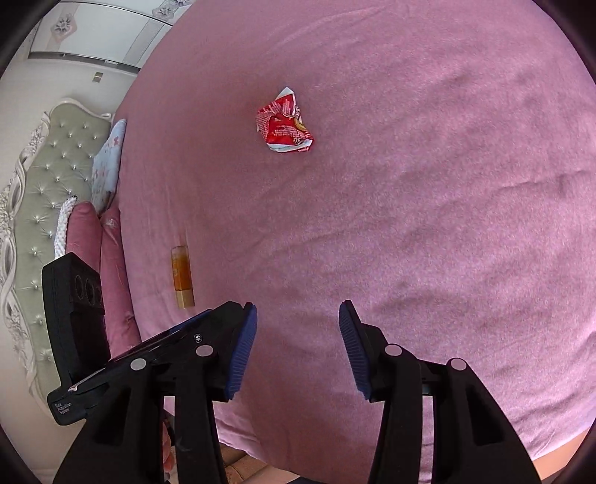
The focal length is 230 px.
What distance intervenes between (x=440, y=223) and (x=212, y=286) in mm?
318

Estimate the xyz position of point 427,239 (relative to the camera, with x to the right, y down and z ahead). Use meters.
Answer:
(0.108, -0.009, 0.167)

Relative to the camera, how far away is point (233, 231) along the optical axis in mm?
302

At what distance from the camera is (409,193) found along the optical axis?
174 mm

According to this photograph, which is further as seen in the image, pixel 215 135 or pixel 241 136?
pixel 215 135

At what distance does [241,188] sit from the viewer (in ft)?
0.95

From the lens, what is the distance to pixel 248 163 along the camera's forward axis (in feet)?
0.92

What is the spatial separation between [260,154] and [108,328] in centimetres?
75.3

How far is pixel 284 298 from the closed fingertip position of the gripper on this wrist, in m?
0.13

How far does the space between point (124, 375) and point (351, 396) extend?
8.82 inches

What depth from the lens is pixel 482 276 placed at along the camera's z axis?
0.455ft

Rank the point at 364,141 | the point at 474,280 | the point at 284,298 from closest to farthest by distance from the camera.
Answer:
the point at 474,280, the point at 364,141, the point at 284,298

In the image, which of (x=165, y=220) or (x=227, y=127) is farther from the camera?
(x=165, y=220)

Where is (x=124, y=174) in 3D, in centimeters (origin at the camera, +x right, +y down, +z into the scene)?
(-70.9, -31.5, 70.8)

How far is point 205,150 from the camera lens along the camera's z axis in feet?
1.12

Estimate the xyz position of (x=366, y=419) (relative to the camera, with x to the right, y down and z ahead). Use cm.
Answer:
(7.7, 18.6, 19.2)

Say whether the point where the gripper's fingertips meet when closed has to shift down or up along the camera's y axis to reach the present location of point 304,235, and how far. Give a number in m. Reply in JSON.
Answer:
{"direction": "up", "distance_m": 0.052}

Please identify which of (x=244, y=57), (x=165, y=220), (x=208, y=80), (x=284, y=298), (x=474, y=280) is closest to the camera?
(x=474, y=280)

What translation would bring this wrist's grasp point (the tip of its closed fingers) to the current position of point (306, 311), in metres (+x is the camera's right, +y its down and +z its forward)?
(0.009, 0.028, 0.109)

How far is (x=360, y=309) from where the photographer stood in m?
0.20

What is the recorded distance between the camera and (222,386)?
0.06 m

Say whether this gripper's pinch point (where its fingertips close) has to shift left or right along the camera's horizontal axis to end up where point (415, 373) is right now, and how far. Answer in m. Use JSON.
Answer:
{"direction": "right", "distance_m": 0.039}

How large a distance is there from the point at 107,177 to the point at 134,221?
0.49 meters

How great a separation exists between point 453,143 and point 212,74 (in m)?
0.46

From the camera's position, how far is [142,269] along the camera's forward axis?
0.55 metres

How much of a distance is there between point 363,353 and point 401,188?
0.493ft

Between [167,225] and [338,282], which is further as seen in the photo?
[167,225]
